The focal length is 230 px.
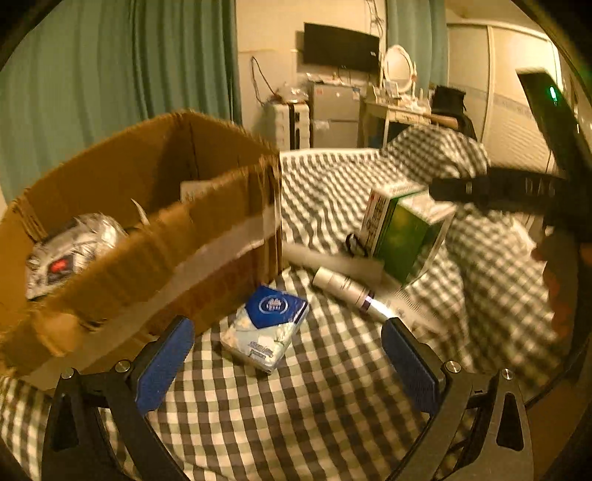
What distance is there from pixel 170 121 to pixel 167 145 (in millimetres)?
36

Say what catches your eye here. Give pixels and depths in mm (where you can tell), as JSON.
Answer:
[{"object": "open cardboard box", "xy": [155, 207], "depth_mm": 307}, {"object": "silvery patterned packet", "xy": [70, 248]}, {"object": "blue-and-white tissue pack", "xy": [266, 328], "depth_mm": 184}]

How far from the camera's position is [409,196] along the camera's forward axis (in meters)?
0.207

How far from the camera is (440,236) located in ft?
0.682

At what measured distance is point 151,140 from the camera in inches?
9.52

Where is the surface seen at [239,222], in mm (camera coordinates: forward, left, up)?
(147, 31, 20)

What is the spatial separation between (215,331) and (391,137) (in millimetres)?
1998

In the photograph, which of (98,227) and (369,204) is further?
(369,204)

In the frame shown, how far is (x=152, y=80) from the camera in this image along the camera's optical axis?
1.290 metres

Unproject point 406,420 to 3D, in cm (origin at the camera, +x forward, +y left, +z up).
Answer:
(13.0, -9.7, -13.8)

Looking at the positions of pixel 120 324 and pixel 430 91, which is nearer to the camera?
pixel 120 324

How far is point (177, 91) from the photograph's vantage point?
144.9cm

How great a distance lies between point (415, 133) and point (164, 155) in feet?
1.675

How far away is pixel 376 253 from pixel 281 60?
80.17 inches

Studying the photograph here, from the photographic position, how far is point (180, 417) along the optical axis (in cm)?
13.8

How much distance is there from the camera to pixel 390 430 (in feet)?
0.418

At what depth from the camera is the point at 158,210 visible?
0.313 m

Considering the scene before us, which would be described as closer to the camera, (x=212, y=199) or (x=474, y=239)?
(x=212, y=199)
